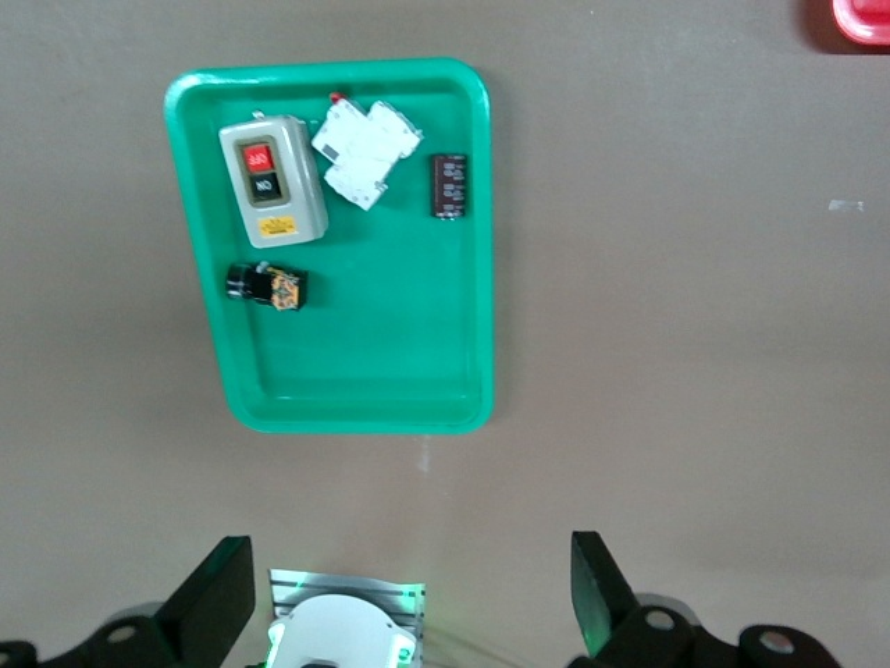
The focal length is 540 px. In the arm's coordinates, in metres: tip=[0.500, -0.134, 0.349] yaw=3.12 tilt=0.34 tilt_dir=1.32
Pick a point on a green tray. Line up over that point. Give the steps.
Green tray: at (459, 279)
Where the gripper would land: (466, 248)
Gap right in the image ≈ -0.006 m
Gap up in the image ≈ -0.028 m
Image right, in the arm's axes = (cos(yaw), sin(yaw)) = (cos(3.12), sin(3.12)) = (-1.000, 0.022)
Image up, in the arm's axes = (-sin(yaw), cos(yaw)) = (-0.022, -1.000)
Move = gap right × image right + gap up × image up = -0.006 × (-1.000, 0.022) + (-0.028) × (-0.022, -1.000) = (0.007, 0.028) m
Target = tip + move = (0.500, -0.134) + (0.007, 0.028) = (0.507, -0.106) m
Length of the move = √(0.007² + 0.028²) = 0.029 m
Lined up already (within 0.02 m)? 0.029 ≥ 0.02, so no
